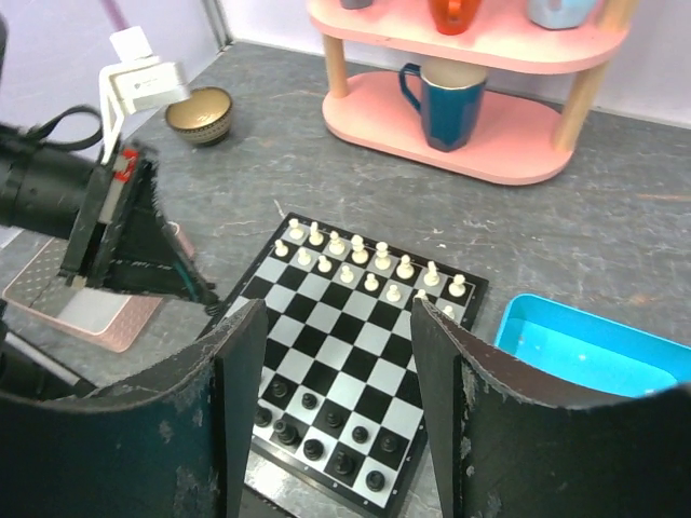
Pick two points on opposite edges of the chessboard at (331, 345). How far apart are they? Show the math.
Real size ~ 27.9 cm
Opposite edges: (284, 468), (372, 241)
Apparent size = sqrt((372 - 284)**2 + (468 - 241)**2) = 243 px
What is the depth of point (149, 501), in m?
0.06
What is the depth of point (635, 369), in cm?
43.3
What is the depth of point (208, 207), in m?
0.64
